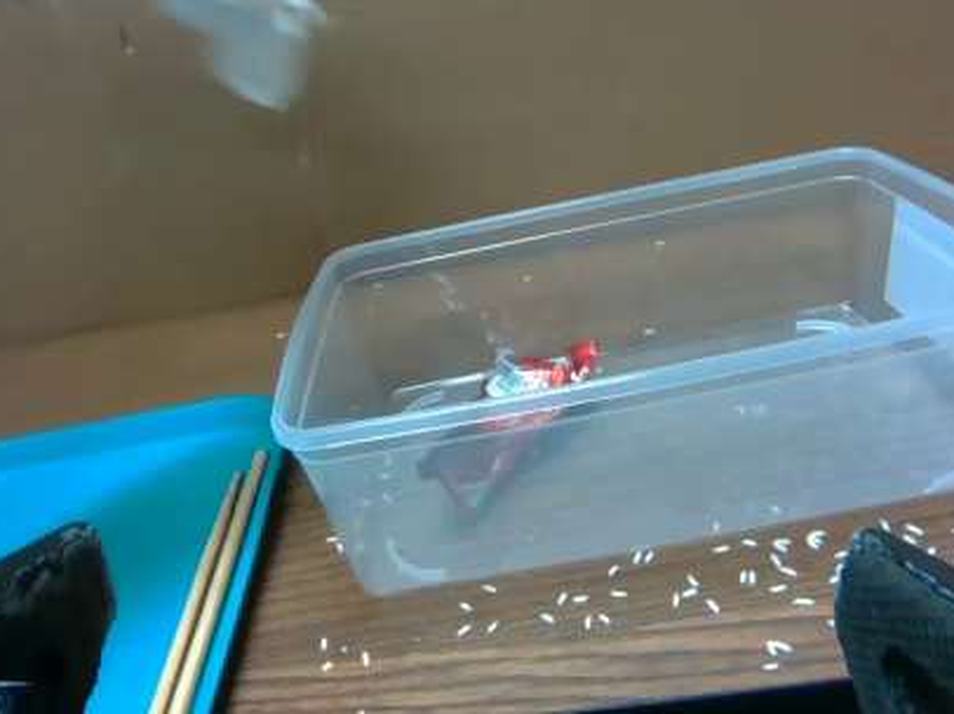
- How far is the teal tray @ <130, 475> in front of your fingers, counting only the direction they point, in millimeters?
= 295
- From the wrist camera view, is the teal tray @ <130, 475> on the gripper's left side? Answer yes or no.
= yes
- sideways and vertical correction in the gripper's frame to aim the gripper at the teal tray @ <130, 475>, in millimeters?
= 206 to the left / 221 down
